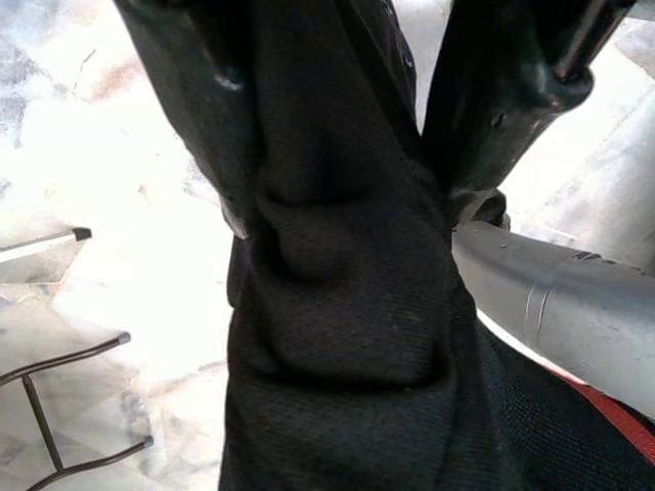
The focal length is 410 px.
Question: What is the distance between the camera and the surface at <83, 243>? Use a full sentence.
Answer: The camera sees the surface at <83, 243> at a depth of 91.7 cm.

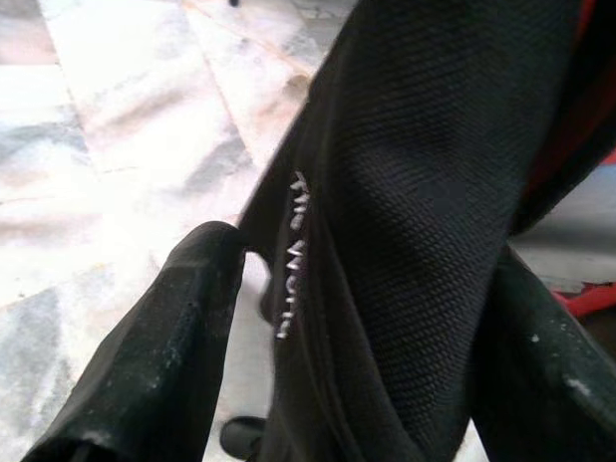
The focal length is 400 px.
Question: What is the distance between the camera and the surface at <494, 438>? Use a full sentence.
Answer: The camera sees the surface at <494, 438> at a depth of 6.4 cm.

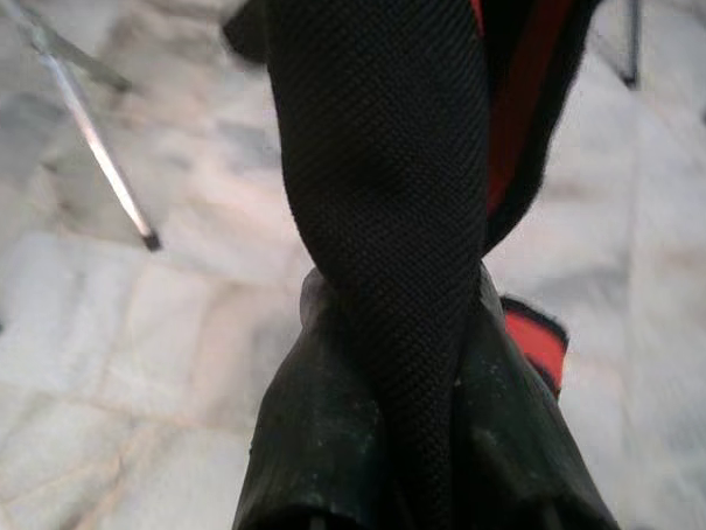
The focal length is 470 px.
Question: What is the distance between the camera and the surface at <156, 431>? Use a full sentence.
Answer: The camera sees the surface at <156, 431> at a depth of 73.2 cm.

